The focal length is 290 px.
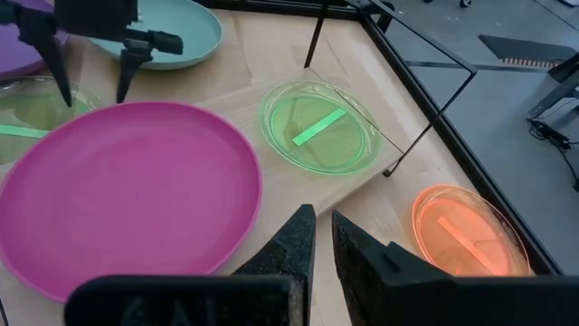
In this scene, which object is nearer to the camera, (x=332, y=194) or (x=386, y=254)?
(x=386, y=254)

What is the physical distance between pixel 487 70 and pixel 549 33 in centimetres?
155.0

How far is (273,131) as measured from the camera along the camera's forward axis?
0.349 m

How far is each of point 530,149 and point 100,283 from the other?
2.602 meters

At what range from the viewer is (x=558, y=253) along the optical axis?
5.034 feet

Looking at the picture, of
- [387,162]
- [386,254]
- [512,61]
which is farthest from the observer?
[512,61]

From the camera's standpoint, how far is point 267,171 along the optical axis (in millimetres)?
314

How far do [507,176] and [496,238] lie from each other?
1.777m

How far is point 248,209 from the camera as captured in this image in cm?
25.3

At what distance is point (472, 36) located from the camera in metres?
2.786

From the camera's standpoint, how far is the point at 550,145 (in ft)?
6.879

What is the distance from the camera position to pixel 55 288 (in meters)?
0.187

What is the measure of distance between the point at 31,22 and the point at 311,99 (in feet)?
0.988

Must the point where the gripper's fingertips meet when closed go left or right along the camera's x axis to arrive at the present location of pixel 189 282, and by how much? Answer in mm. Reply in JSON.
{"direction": "left", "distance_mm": 23}

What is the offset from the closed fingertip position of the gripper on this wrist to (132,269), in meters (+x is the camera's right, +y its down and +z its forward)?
(-0.132, 0.062, 0.117)

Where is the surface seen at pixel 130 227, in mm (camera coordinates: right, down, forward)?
(-133, 53, 243)

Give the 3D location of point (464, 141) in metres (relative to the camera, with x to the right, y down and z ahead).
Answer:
(0.278, -0.036, 0.466)

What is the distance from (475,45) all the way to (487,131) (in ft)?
3.766

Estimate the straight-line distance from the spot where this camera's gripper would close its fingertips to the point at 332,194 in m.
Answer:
0.208

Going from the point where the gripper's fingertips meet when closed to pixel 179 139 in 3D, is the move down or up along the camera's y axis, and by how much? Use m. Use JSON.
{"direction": "up", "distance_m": 0.043}

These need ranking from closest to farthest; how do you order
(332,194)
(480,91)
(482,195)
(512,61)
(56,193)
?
(56,193) < (332,194) < (482,195) < (480,91) < (512,61)

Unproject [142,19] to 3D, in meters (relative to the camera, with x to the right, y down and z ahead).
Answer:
(-0.235, -0.230, 0.463)

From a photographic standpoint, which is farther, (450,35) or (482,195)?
(450,35)

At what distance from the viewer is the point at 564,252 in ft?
5.071

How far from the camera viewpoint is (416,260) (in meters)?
0.065

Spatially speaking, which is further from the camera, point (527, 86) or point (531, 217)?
point (527, 86)

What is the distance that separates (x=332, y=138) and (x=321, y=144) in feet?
0.066
